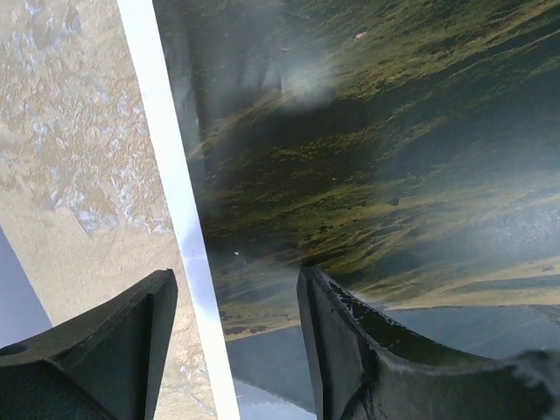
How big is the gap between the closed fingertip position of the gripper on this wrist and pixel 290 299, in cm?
2.9

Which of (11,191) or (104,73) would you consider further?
(11,191)

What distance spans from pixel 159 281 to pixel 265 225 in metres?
0.05

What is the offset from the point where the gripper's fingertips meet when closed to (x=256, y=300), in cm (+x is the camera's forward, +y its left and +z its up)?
(1.9, -0.6, -1.4)

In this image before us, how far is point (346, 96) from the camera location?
0.13 metres

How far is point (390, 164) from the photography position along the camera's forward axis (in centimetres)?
13.4

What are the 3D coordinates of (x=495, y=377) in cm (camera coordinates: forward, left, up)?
(4.0, -2.2, -1.7)

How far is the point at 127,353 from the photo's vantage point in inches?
3.54

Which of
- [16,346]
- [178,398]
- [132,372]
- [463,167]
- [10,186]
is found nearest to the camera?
[16,346]

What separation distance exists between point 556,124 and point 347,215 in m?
0.07

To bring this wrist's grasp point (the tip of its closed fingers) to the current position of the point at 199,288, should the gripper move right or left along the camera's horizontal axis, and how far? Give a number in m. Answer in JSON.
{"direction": "left", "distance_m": 0.021}

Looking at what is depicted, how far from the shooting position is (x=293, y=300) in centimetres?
16.2

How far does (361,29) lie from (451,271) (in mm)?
92

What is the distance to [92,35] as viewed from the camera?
14.0 cm

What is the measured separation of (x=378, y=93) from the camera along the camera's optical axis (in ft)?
0.42

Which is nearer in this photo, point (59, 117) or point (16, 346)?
point (16, 346)

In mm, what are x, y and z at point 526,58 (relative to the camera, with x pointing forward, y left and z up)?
(116, -73, 45)

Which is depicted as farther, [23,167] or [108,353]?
[23,167]

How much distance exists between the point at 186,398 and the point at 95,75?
166 millimetres

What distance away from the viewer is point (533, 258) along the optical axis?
136 mm

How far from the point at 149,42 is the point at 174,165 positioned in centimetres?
4.7

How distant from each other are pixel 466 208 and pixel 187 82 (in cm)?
11.1

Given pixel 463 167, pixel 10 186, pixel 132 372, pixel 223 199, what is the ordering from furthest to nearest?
pixel 10 186, pixel 223 199, pixel 463 167, pixel 132 372

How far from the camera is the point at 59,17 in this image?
14.0 cm

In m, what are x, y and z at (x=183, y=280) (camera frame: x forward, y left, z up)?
(0.172, 0.045, -0.033)

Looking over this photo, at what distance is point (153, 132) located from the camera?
14.9 cm

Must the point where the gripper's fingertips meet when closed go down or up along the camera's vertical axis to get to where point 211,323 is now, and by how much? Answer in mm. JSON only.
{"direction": "down", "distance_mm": 28}
